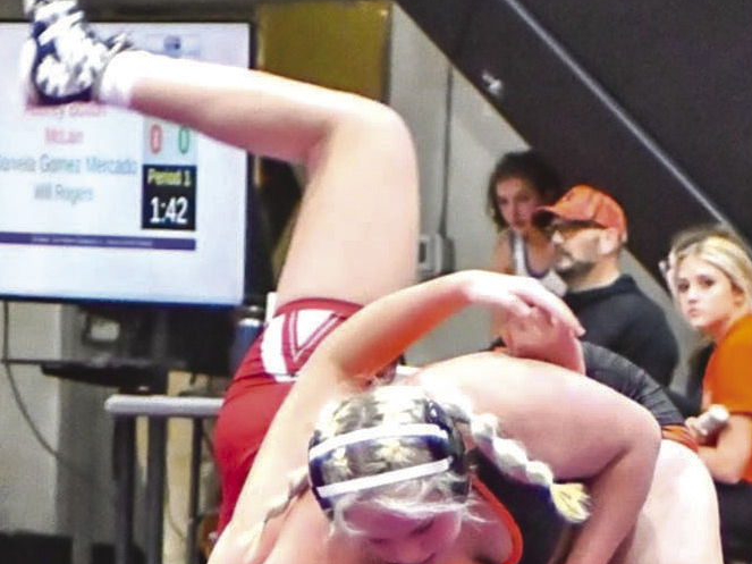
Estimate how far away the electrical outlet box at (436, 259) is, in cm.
1796.9
